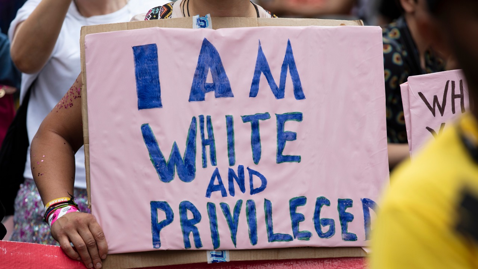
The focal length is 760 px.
Question: How far is the floral patterned shirt at pixel (400,73) from me, looking through this camera (feet)? Digits only.
Answer: 6.6

Question: Depth of the point at (477,180) from the viewer (feet)? Digits only.
Answer: 3.1

Question: Please tell me the depth of the protest sign at pixel (235,136) as seen from the camera. In feet, please. Digits only.
Answer: 5.2

Question: How far from the camera would you say the pink bracelet is (feet)? Digits only.
Answer: 5.1

